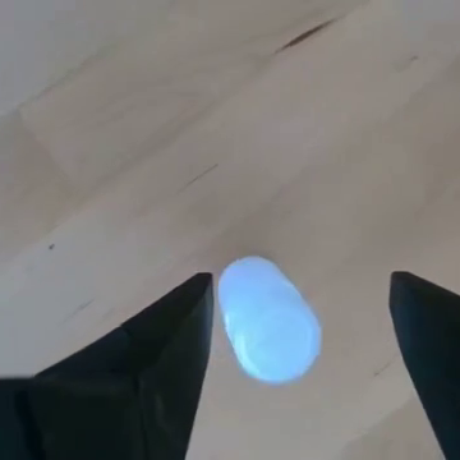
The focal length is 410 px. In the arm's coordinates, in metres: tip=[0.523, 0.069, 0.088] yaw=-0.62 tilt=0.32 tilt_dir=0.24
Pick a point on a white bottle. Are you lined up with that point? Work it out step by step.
White bottle: at (272, 323)
Where the gripper would land: (240, 243)
Error right in the image: about -0.001 m
Error up in the image: about -0.016 m
Image right, in the arm's axes = (cos(yaw), sin(yaw)) = (cos(-0.62), sin(-0.62)) = (0.814, -0.581)
Image up, in the arm's axes = (-sin(yaw), cos(yaw)) = (0.581, 0.814)
Move = error right * image right + error up * image up = -0.001 * (0.814, -0.581) + (-0.016) * (0.581, 0.814) = (-0.010, -0.012) m
Goal = tip + move = (0.523, 0.069) + (-0.010, -0.012) = (0.513, 0.057) m
Distance to move = sqrt((-0.010)^2 + (-0.012)^2) = 0.016 m
Lined up (within 0.02 m)? 0.016 < 0.02, so yes
